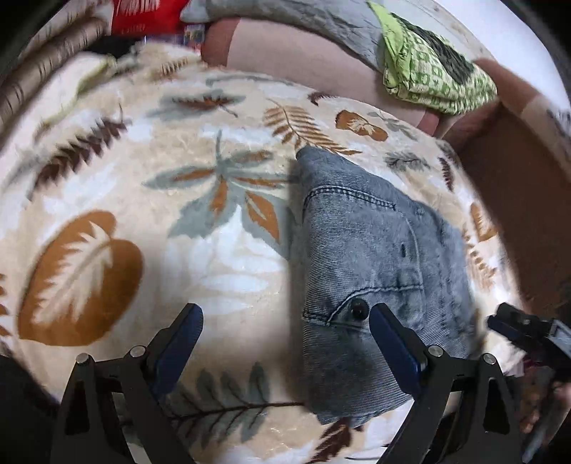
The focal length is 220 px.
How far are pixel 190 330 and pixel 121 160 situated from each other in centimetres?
20.8

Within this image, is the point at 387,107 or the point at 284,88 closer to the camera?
the point at 284,88

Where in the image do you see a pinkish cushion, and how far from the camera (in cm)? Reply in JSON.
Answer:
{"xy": [303, 57], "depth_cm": 42.2}

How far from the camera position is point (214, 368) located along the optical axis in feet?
0.391

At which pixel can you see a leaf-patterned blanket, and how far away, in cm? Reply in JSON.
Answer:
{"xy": [150, 221], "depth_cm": 15.5}

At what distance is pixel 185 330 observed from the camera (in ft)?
0.283

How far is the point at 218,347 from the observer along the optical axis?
127 mm

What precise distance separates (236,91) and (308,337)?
403mm

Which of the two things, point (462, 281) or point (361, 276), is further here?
point (462, 281)

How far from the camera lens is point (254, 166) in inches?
8.82

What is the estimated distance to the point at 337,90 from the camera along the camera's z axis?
0.490 meters

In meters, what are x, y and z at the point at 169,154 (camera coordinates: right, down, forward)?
(-0.125, -0.098, 0.199)

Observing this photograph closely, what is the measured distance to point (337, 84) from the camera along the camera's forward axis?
476 millimetres

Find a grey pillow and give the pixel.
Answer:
(293, 21)

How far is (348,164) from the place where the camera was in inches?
8.07

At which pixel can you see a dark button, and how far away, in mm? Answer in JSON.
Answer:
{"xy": [358, 308], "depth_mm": 124}

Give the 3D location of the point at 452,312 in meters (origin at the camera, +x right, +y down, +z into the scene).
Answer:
(0.162, 0.065, 0.159)

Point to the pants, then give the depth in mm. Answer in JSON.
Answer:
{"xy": [378, 271], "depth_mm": 143}

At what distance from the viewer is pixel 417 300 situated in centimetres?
14.0

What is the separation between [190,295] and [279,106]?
33.5cm

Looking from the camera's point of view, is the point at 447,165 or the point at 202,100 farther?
the point at 447,165

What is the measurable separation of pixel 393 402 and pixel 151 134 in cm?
34.2

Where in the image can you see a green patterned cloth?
(435, 71)
